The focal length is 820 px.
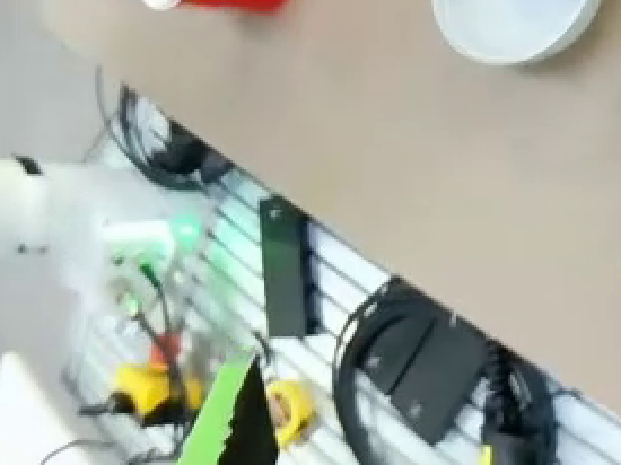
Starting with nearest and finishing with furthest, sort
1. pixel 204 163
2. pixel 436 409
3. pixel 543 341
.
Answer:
pixel 543 341, pixel 436 409, pixel 204 163

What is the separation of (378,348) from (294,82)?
26.2 centimetres

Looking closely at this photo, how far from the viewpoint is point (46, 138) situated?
113.11 inches

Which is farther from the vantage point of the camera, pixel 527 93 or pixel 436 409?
pixel 436 409

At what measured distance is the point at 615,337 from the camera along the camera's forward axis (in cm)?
44.9

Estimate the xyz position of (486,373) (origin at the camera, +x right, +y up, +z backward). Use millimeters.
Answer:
(141, -117, -654)

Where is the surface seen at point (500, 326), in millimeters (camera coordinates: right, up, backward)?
(118, -60, -508)

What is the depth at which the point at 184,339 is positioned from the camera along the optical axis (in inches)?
39.25

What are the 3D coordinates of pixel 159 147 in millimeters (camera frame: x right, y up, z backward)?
(-184, 98, -975)

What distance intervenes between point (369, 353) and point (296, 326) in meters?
0.100

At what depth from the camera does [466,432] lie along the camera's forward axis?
27.60 inches

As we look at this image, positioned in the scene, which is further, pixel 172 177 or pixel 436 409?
pixel 172 177

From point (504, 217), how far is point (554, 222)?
0.036 metres

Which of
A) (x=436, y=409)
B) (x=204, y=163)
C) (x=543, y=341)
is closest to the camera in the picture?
(x=543, y=341)

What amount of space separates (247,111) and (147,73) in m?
0.167

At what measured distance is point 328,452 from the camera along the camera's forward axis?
825mm

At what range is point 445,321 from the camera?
0.698 metres

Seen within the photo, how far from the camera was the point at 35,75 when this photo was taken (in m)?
2.973

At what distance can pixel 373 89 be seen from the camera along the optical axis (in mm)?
586

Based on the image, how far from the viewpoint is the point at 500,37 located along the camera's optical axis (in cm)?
50.4

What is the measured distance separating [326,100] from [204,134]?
0.154 metres

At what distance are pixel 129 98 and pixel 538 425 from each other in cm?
64.9

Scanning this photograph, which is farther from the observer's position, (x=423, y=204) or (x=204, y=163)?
(x=204, y=163)
